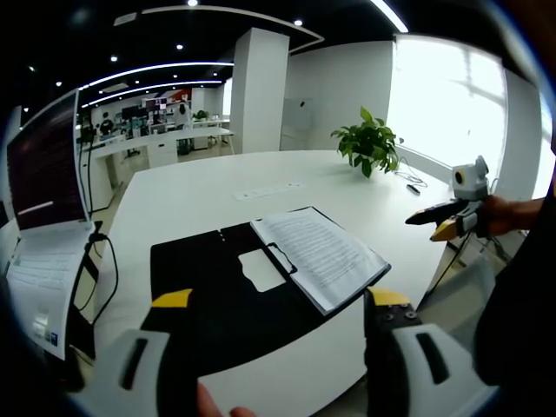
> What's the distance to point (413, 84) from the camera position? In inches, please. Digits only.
57.8
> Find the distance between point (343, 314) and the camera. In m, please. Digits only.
0.268
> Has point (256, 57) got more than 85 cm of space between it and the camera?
yes
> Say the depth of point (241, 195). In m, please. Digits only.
0.631
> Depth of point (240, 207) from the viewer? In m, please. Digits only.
0.562
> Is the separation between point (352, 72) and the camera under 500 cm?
yes
